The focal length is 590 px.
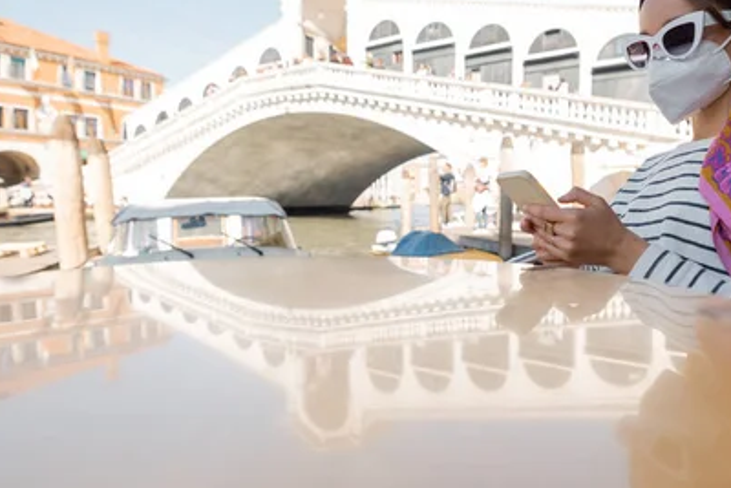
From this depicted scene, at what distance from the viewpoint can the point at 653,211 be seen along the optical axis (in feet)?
3.34

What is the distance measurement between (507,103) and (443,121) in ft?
4.41

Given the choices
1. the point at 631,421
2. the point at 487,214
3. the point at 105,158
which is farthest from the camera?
the point at 487,214

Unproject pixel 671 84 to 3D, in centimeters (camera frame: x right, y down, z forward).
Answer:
(57, -30, 104)

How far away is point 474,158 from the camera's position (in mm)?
9954

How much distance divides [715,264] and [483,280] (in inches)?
14.4

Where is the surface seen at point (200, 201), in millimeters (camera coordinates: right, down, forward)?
(-915, -241, 3465)

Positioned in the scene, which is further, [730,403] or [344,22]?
[344,22]

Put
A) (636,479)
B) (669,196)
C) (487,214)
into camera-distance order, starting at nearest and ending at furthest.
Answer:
(636,479)
(669,196)
(487,214)

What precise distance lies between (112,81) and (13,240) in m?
14.5

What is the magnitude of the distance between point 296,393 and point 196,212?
305cm

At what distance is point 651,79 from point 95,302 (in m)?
1.01

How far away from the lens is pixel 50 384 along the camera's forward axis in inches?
18.7

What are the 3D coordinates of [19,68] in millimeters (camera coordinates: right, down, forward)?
(-12103, -6238, 22398)

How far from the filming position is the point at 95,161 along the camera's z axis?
8.26m

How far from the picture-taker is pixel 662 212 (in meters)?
0.98

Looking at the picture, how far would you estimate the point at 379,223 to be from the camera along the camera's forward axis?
15606mm

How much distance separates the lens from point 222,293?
855mm

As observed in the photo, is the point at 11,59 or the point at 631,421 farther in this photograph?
the point at 11,59

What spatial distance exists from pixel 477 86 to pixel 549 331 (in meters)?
9.66

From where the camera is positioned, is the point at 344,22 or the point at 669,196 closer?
the point at 669,196

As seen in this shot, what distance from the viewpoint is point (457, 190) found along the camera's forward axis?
443 inches

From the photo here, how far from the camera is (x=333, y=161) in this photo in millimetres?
16557
